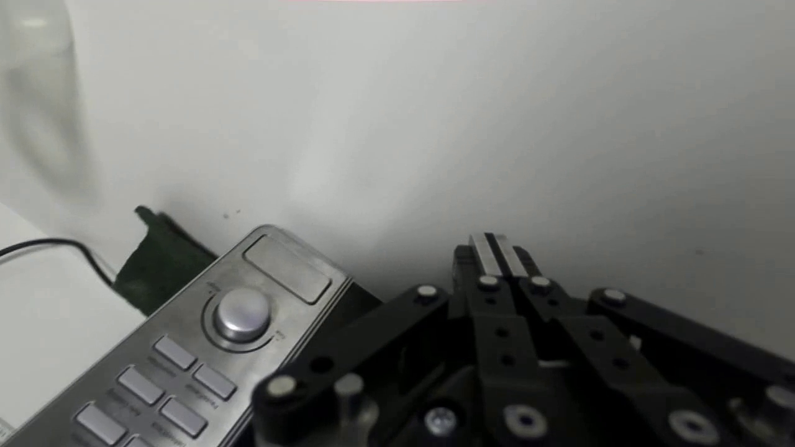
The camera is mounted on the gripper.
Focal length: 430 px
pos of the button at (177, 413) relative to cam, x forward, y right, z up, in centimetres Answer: (21.4, -10.7, -9.6)
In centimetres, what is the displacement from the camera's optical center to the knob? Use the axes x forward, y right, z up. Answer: (25.3, -8.7, -5.0)
